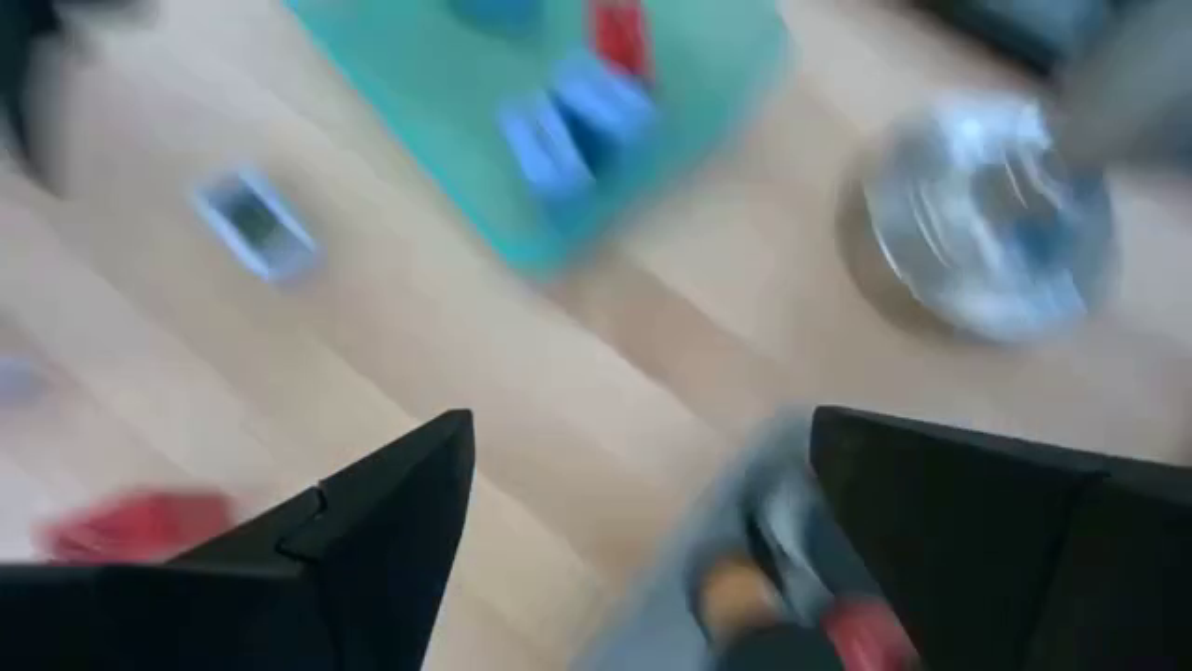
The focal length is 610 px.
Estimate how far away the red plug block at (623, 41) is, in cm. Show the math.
True span ≈ 2.9 cm
Opposite edges: (593, 44), (648, 40)
Span in the image = √((648 - 593)² + (44 - 40)²) = 55 px
Depth = focal length × true span / span in the image = 610 × 2.9 / 55 = 32.2 cm
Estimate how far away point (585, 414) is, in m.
0.32
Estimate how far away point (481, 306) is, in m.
0.33
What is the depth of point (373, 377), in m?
0.32
